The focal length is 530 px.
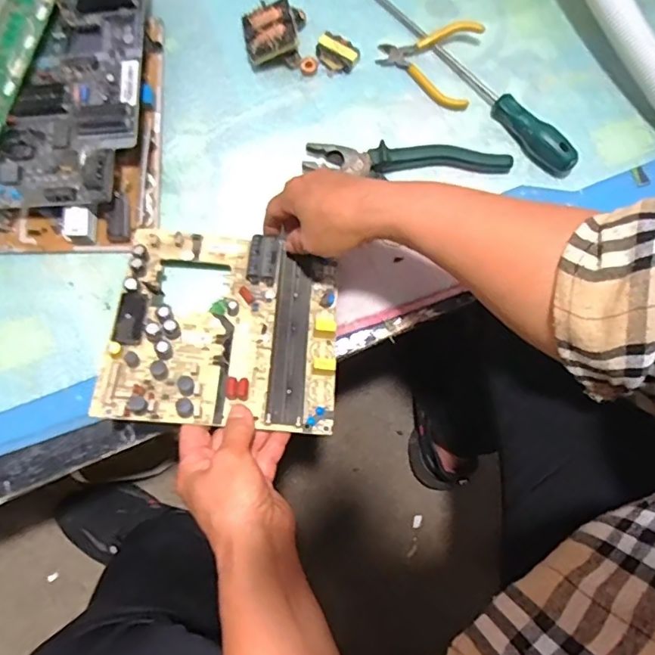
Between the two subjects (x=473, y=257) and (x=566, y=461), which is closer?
(x=473, y=257)

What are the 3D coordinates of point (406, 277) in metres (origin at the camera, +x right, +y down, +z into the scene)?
(0.075, -0.048, 0.501)

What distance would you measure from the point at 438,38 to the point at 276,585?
0.514m

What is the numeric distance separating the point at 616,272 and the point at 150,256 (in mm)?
368

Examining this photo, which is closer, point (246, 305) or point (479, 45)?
point (246, 305)

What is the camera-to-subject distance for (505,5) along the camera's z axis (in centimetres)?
54.3

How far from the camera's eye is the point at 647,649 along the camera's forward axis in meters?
0.216

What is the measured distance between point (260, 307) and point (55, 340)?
195 mm

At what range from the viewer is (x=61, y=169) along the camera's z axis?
18.47 inches

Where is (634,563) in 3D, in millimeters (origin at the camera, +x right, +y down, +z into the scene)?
(138, 106, 237)

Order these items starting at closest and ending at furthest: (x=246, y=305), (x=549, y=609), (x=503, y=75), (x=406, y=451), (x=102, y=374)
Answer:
(x=549, y=609), (x=102, y=374), (x=246, y=305), (x=503, y=75), (x=406, y=451)

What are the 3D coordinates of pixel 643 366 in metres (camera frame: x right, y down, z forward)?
(0.170, 0.021, 0.283)

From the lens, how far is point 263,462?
419mm

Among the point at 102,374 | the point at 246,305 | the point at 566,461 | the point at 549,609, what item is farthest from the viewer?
the point at 246,305

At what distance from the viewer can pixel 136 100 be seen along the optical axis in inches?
18.78

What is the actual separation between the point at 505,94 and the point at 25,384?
523 mm

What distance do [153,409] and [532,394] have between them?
11.27 inches

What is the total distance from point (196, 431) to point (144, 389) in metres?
0.054

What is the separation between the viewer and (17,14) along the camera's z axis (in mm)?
489

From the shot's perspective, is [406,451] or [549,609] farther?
[406,451]

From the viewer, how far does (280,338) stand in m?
0.449

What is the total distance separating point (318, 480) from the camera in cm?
74.2

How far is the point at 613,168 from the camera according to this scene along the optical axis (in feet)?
1.708
